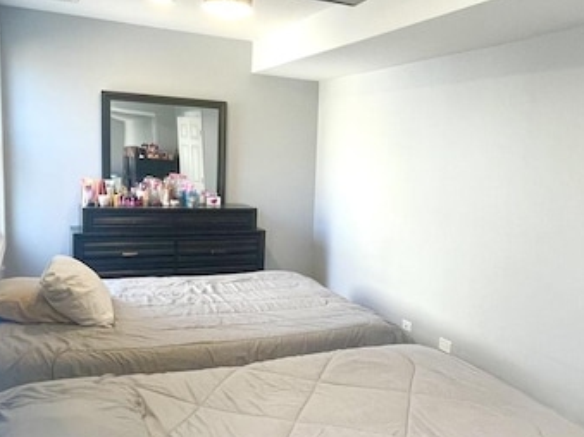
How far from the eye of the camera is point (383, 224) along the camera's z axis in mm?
4479

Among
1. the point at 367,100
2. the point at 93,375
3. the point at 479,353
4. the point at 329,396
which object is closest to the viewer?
the point at 329,396

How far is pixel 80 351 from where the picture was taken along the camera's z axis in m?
2.74

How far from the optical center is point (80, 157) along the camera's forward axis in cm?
481

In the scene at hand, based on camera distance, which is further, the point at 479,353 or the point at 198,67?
the point at 198,67

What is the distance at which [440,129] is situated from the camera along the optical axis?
381cm

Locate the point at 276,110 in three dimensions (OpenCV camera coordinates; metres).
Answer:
(-0.12, -0.95, 5.34)

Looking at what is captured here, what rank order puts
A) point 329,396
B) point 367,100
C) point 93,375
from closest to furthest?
point 329,396
point 93,375
point 367,100

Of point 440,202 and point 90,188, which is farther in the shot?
point 90,188

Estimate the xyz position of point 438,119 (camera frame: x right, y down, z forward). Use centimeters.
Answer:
(96, -65, 383)

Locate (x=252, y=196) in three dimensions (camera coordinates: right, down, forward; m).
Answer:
(-0.34, -0.19, 5.36)

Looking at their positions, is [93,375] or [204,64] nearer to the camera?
[93,375]

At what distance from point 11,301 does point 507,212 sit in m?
2.60

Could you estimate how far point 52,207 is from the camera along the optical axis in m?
4.78

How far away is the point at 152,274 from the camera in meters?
4.70

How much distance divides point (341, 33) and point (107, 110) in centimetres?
209

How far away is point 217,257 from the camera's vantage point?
16.1 feet

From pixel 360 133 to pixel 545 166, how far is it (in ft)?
6.56

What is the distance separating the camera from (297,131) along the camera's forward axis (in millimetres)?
5439

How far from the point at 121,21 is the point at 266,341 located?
9.87ft

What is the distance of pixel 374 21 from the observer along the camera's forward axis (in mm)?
3288

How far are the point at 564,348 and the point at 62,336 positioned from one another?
243cm

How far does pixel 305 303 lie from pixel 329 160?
2023 millimetres
